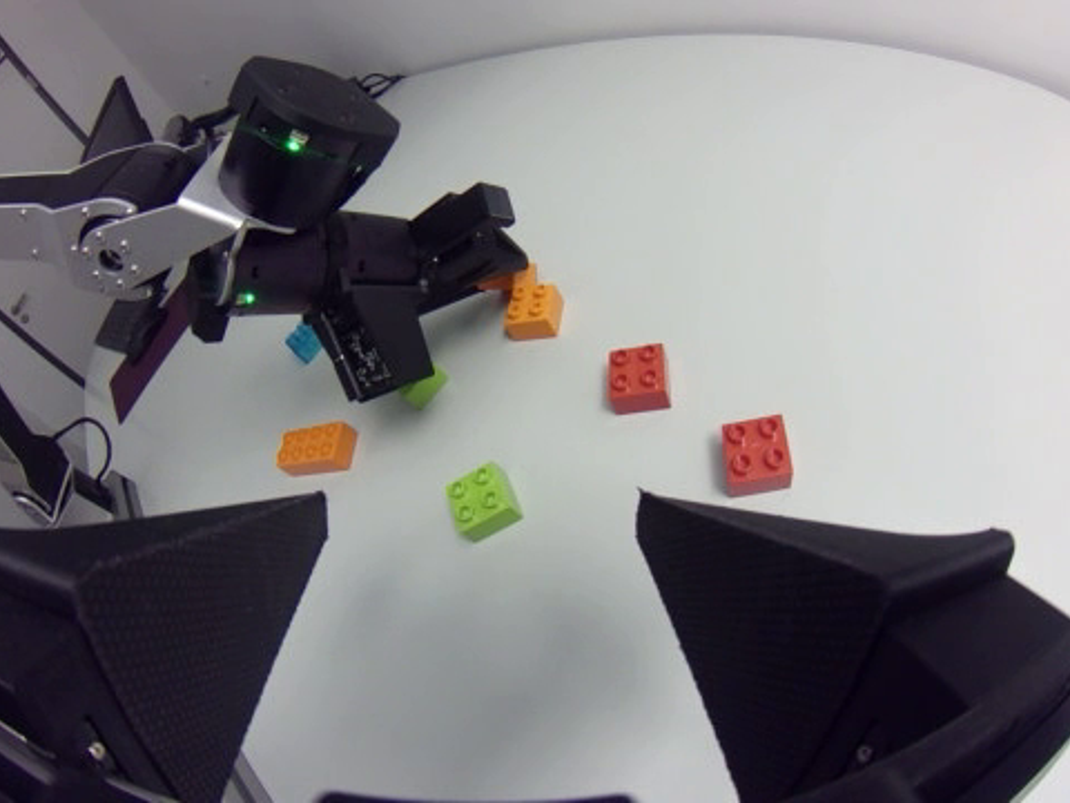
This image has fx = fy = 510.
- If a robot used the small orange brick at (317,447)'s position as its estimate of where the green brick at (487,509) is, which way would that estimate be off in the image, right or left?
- left
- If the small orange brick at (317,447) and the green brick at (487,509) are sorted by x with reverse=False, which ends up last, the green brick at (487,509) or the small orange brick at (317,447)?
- the green brick
